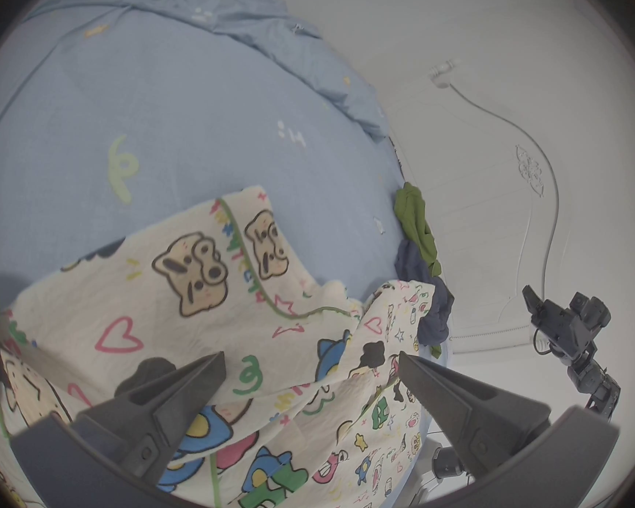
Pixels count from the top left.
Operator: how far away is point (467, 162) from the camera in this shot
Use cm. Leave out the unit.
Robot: 65.1
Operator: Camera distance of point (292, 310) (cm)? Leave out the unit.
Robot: 13.8
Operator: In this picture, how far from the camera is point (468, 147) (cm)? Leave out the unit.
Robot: 64.2
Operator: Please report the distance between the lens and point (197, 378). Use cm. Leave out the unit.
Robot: 6.0
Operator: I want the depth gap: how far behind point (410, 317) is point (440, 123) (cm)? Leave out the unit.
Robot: 40.9
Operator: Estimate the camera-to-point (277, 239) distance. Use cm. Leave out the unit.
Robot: 15.7
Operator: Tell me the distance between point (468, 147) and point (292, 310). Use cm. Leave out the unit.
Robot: 99.1
